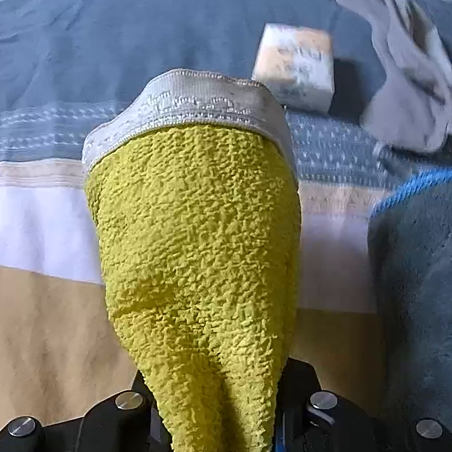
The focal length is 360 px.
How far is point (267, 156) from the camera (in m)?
0.101
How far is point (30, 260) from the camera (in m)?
0.158
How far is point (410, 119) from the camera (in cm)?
19.3
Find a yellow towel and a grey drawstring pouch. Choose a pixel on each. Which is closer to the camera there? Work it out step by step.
Yellow towel: pixel (196, 207), depth: about 8.8 cm
Grey drawstring pouch: pixel (417, 108), depth: about 19.8 cm
Compare the depths: 8.8 < 19.8
Closer: yellow towel
